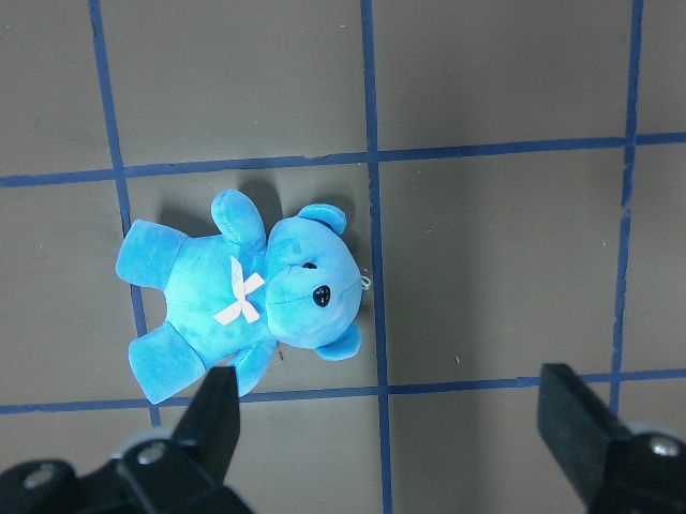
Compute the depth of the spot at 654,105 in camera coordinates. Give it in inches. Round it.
About 18 inches from the camera.
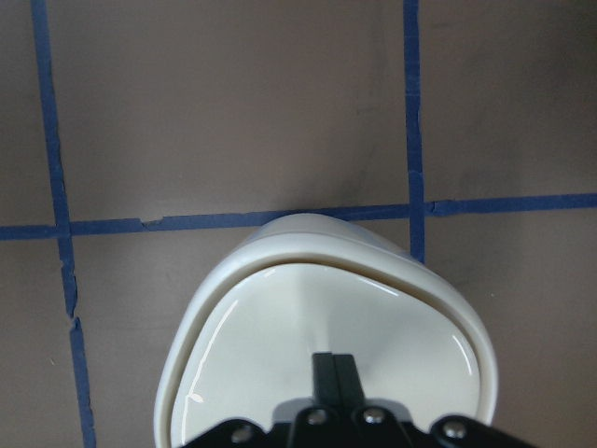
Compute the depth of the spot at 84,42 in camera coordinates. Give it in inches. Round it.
About 11 inches from the camera.
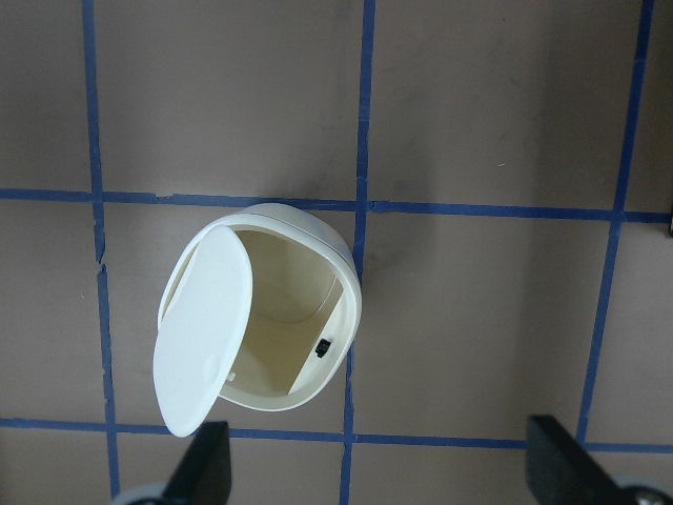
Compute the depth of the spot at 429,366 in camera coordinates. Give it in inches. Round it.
About 19 inches from the camera.
